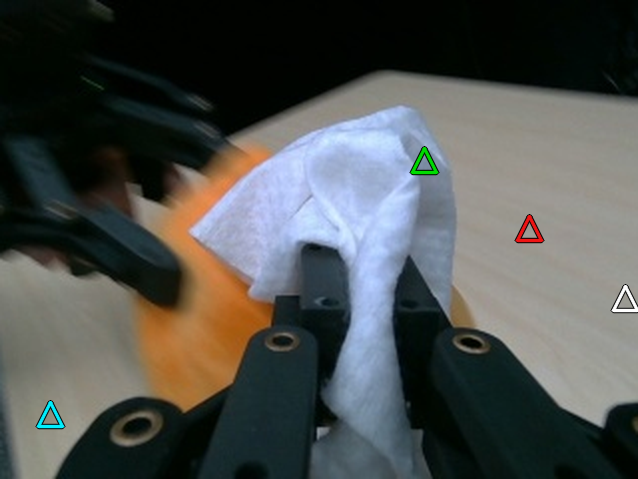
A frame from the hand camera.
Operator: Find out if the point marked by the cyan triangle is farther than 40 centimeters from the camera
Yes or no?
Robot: No
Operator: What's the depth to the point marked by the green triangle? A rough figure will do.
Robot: 9 centimeters
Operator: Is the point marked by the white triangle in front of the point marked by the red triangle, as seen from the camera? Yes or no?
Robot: Yes
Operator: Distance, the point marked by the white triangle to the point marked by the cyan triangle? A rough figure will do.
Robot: 34 centimeters
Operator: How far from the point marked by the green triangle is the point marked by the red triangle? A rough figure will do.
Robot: 26 centimeters
